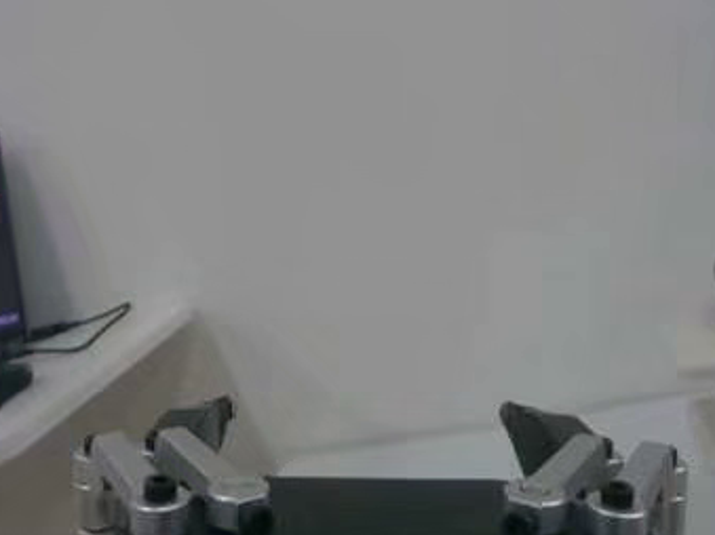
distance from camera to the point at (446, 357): 0.775 m
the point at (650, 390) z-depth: 0.738 m
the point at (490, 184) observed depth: 0.728 m
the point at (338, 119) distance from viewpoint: 0.744 m
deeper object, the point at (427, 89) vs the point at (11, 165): The point at (11, 165)
